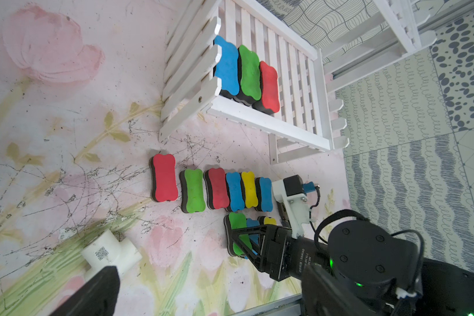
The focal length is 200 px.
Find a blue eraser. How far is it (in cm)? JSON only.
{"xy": [227, 65], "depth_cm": 24.1}
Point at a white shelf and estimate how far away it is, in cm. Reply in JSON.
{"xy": [267, 127], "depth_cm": 27.7}
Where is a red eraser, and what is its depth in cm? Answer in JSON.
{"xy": [269, 84], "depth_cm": 27.9}
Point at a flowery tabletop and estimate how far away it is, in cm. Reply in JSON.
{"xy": [42, 177], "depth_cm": 24.2}
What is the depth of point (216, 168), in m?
0.392
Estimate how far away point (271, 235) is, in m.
0.288
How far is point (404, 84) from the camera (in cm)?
67.0
